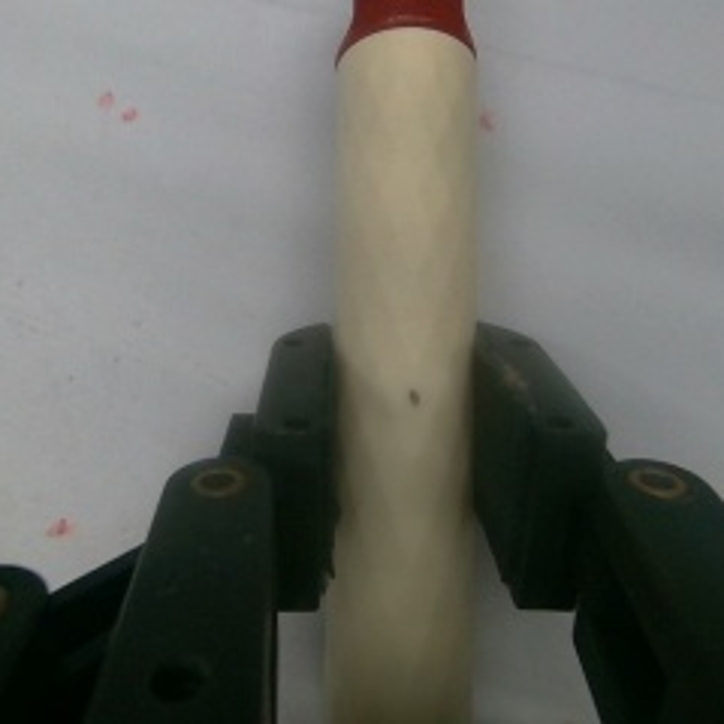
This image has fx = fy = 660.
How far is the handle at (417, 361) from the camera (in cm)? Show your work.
Actual size ≈ 1.7 cm
Endpoints: (338, 361), (468, 362)
Size in the image = √((468 - 338)² + (362 - 361)²) = 130 px
Depth = focal length · actual size / size in the image = 660 · 1.7 / 130 = 8.6 cm
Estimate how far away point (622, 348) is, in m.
0.117
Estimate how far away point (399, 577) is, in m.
0.081
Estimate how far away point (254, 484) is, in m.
0.072
